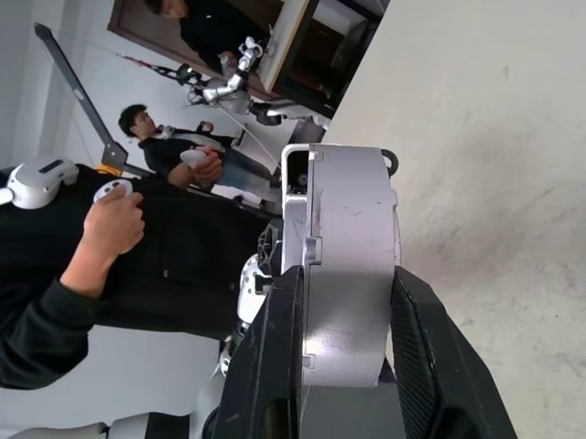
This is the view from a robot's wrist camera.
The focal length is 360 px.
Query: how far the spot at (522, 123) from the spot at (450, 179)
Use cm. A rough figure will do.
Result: 7
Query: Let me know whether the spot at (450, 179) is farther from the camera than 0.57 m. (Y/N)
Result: N
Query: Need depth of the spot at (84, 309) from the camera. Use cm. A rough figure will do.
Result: 62
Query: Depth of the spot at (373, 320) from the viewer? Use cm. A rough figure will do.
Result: 10
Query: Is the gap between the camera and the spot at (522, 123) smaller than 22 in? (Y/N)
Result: Y
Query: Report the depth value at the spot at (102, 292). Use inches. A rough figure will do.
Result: 26
